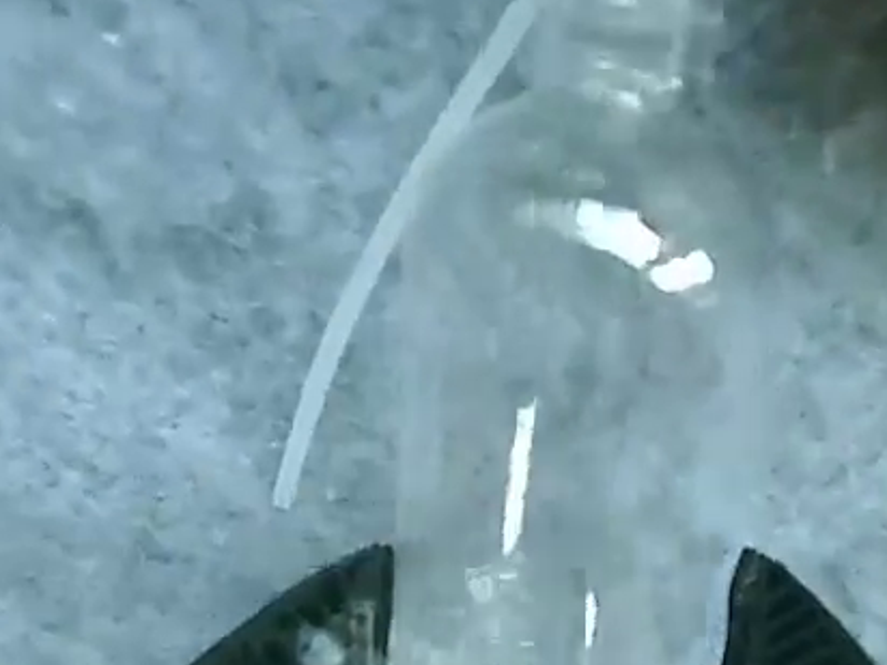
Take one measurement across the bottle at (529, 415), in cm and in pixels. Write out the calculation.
Actual span ≈ 4.8 cm
Opposite edges: (399, 410), (737, 424)
Span in the image = sqrt((737 - 399)^2 + (424 - 410)^2) = 338 px
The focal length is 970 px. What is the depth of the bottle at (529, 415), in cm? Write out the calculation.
Distance from the camera = focal length * actual span / span in the image = 970 * 4.8 / 338 = 13.8 cm
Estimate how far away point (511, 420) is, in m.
0.137
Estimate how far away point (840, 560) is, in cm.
14.6
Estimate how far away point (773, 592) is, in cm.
11.6
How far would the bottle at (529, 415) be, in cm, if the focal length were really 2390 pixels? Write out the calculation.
Distance from the camera = focal length * actual span / span in the image = 2390 * 4.8 / 338 = 33.9 cm
